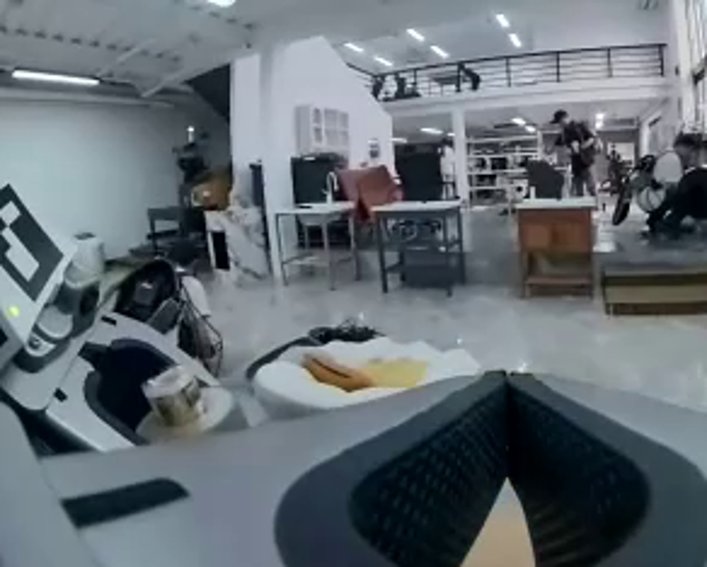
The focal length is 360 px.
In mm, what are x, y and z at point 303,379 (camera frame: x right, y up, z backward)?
(-195, -362, -1504)

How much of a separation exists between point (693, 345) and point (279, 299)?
349.9 centimetres

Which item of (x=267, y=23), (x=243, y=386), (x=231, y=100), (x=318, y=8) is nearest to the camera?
(x=243, y=386)

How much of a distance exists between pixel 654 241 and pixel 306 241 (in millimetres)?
4027

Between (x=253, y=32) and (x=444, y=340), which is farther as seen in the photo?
(x=253, y=32)

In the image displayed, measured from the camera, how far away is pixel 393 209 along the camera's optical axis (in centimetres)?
332.9

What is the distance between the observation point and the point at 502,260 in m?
3.246

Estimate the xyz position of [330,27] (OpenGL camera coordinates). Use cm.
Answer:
(-44.8, 268.7, -353.2)

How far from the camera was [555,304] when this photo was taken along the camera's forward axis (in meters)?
2.587

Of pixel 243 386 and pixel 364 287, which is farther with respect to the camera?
pixel 364 287

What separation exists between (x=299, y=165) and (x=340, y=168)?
1.667 feet

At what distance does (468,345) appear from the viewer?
7.548 feet

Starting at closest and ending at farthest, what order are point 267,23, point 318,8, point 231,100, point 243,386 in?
1. point 243,386
2. point 318,8
3. point 267,23
4. point 231,100

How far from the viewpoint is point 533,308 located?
2603 millimetres

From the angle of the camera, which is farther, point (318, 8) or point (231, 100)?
point (231, 100)

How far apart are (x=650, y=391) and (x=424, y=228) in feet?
9.072

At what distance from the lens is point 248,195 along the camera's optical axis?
16.784 ft

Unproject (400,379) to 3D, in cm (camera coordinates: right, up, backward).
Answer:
(18.0, -39.8, -156.4)

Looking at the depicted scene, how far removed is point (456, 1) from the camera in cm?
269.3

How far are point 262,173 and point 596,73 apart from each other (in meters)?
4.852

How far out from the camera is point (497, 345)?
2.208 metres

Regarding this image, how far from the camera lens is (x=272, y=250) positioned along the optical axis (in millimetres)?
4634

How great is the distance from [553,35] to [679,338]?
4.896 meters
